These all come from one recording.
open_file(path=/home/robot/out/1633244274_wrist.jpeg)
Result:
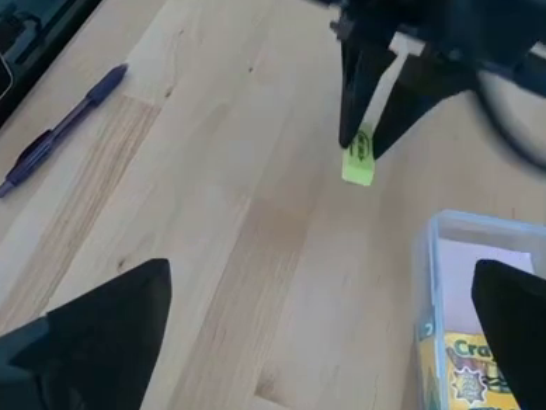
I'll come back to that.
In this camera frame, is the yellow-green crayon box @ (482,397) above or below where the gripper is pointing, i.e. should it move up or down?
Down
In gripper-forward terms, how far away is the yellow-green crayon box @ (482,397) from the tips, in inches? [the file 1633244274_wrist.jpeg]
4.7 inches
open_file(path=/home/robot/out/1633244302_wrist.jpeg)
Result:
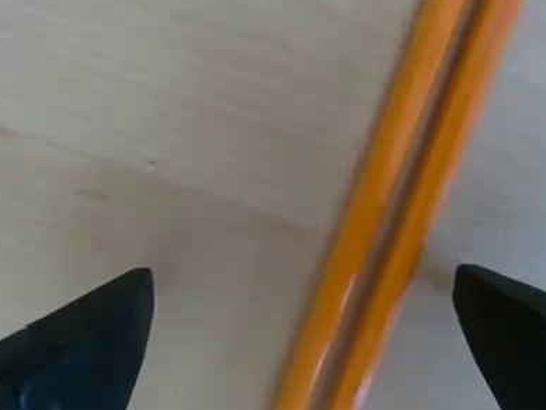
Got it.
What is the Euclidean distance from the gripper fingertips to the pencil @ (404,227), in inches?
1.1 inches
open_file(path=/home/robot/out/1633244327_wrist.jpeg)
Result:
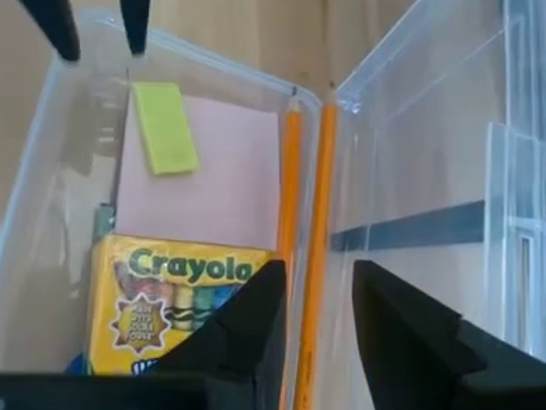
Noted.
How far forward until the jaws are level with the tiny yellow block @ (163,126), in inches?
5.0 inches
